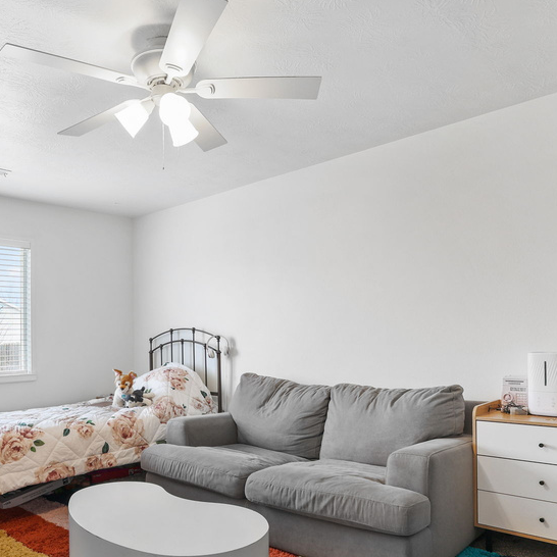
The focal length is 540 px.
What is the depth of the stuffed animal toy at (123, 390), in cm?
435.5
